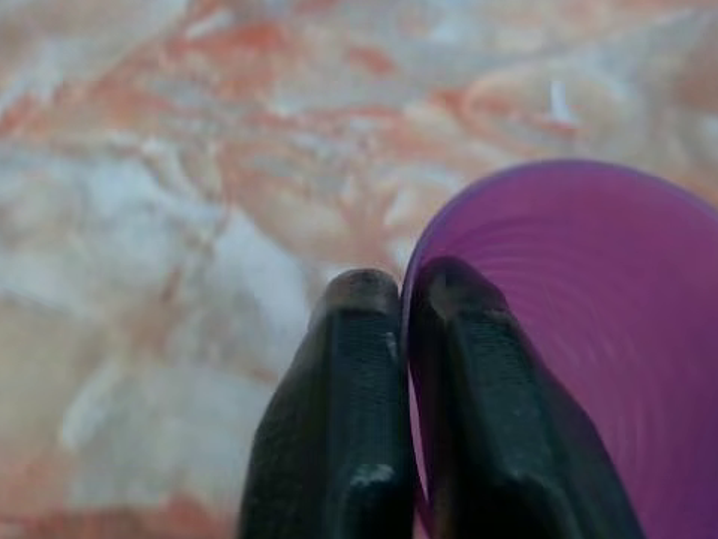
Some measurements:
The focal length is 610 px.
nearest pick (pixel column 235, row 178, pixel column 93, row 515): Pixel column 93, row 515.
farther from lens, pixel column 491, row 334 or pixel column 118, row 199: Pixel column 118, row 199.
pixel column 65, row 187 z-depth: 23 centimeters.
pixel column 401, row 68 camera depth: 29 centimeters.
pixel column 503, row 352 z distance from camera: 7 centimeters.
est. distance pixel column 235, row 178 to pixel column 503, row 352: 19 centimeters.
